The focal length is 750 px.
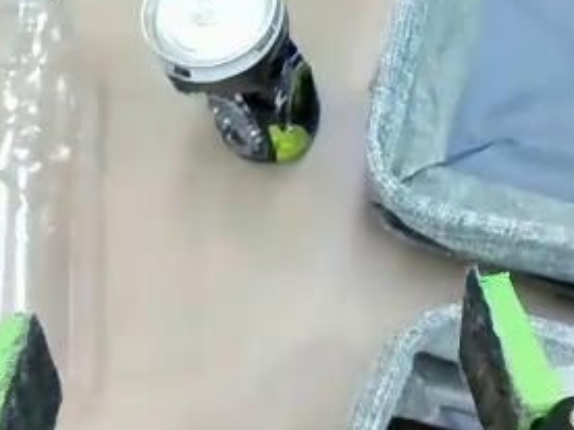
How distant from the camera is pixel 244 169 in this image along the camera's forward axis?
0.40m

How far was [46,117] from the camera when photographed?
0.37 m

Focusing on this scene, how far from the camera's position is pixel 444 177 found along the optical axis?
0.37m

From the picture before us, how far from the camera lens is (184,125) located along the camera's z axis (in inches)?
16.11

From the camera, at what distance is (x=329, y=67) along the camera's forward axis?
0.41 m

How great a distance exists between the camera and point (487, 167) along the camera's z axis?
14.85 inches

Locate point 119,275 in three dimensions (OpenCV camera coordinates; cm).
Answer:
(-8.7, 3.3, 39.2)

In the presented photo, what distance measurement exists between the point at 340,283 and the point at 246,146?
0.275 feet

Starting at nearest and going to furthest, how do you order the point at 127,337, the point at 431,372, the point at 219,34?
the point at 219,34 < the point at 431,372 < the point at 127,337

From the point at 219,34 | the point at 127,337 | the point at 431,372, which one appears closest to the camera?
the point at 219,34

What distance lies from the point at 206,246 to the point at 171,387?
0.247 feet

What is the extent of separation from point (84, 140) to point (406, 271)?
187 mm

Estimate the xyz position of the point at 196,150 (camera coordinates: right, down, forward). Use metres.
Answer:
(-0.049, -0.035, 0.405)

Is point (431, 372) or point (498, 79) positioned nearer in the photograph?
point (431, 372)

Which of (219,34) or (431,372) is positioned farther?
(431,372)

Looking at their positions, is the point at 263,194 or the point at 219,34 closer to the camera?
the point at 219,34

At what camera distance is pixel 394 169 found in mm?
307

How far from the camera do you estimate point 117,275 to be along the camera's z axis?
392 millimetres

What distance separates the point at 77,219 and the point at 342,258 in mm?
143

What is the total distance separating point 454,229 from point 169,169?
6.77 inches

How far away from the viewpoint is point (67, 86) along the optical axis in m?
0.38

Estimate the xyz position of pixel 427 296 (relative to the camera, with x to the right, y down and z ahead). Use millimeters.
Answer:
(70, 41, 372)

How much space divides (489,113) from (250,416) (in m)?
0.20
